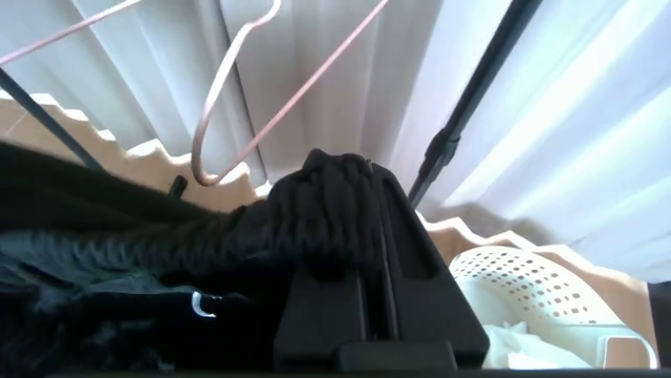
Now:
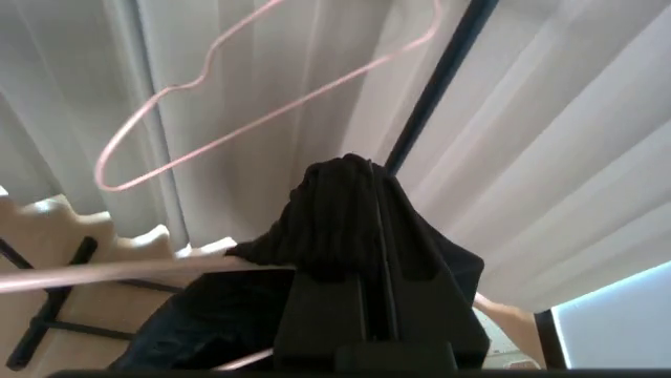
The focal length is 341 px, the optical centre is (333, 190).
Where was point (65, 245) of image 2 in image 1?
[162, 182]
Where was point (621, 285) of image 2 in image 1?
out of view
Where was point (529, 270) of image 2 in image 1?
[649, 233]
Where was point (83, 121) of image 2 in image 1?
[163, 63]
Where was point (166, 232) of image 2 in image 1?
[246, 171]
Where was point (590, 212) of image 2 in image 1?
out of view
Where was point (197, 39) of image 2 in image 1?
out of view
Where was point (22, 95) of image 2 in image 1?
[112, 40]
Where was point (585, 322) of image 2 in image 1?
out of view
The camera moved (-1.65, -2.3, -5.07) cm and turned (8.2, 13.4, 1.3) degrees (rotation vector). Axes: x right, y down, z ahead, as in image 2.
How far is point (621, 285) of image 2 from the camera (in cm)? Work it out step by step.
Same point in image 1: out of view, so can't triangulate
Depth ≈ 111.9 cm
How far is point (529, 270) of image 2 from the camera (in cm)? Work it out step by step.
Same point in image 1: (649, 233)
Lens distortion: small
Without the rotation = (649, 233) rotated by (-8.2, -13.4, -1.3) degrees = (532, 267)
Shift in x = 532 − 529 = 3 px, too small to triangulate
Depth ≈ 116.9 cm
